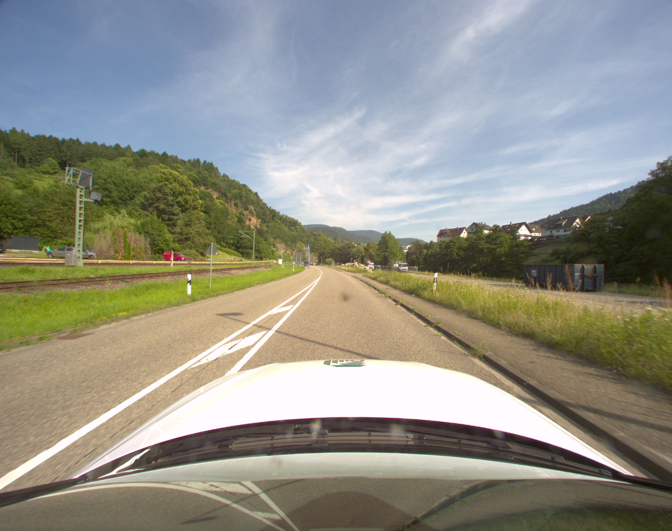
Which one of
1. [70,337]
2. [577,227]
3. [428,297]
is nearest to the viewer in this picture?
[70,337]

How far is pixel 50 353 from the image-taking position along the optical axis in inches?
177

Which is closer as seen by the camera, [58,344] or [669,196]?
[58,344]

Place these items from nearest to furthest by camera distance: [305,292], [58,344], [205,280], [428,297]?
[58,344] < [428,297] < [305,292] < [205,280]

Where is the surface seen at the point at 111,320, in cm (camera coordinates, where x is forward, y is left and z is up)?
(687, 626, -152)

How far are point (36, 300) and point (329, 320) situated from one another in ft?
30.4

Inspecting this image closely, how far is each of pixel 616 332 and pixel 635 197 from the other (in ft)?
320

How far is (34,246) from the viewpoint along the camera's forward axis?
36524mm

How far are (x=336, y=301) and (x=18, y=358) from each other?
825 cm

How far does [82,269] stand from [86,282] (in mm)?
6260

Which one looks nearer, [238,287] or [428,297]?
[428,297]

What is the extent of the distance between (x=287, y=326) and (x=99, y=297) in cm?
866

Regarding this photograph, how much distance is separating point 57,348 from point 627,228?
8787cm

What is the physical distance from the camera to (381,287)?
16514 millimetres

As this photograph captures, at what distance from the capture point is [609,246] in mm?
62658

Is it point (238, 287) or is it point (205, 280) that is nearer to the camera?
point (238, 287)

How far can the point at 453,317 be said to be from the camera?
23.1 ft

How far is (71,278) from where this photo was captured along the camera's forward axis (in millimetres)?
12801

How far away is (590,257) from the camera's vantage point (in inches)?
2554

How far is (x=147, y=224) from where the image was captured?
40145 millimetres

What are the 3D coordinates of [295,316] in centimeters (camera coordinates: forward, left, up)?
(778, 139, -159)

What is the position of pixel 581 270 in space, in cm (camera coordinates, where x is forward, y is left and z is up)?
(2258, -2158, -52)

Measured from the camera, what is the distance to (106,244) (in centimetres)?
3107
